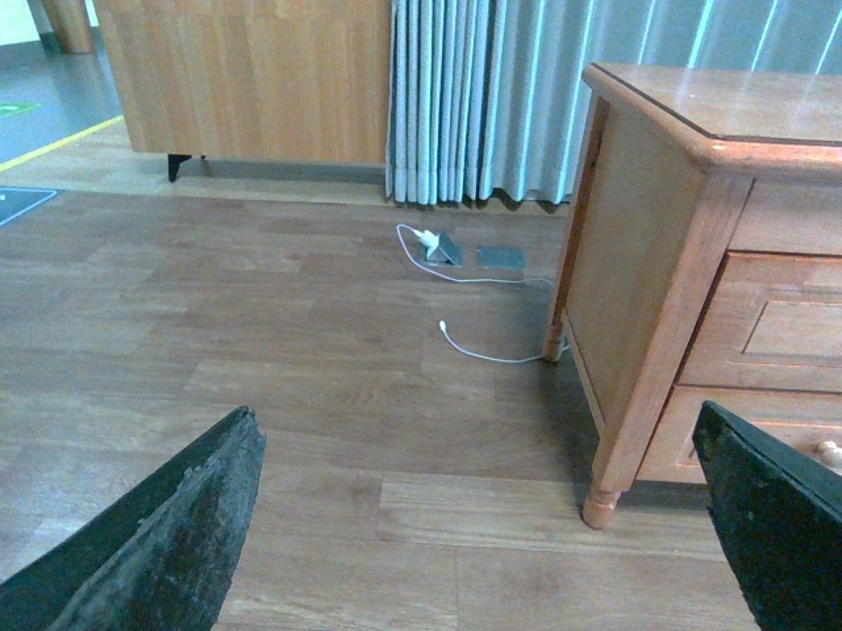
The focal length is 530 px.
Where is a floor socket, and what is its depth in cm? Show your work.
Pixel: (500, 259)
Opposite edges: (476, 257), (523, 259)
Apparent size = √((523 − 476)² + (259 − 257)²) = 47 px
Actual size ≈ 12.5 cm
Distance from the camera = focal length × actual size ÷ apparent size = 530 × 12.5 ÷ 47 = 141.0 cm
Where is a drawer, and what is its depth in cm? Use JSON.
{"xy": [790, 329], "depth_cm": 49.5}
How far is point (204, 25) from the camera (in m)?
1.48
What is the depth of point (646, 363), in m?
0.52
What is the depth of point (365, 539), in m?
0.68
